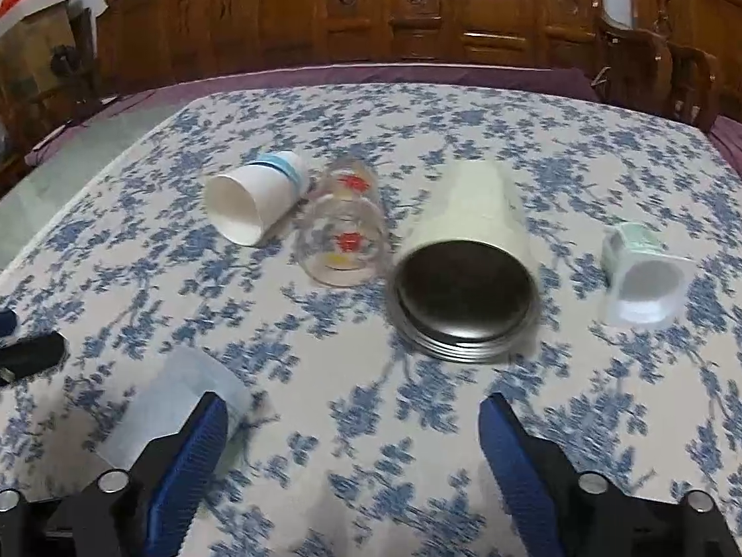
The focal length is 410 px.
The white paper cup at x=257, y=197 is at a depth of 32.1 centimetres.
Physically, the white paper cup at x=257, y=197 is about 10.3 centimetres in length.
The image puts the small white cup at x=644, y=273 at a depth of 22.1 centimetres.
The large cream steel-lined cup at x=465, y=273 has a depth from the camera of 24.9 centimetres.
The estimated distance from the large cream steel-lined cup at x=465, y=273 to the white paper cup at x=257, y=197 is 17.9 centimetres.
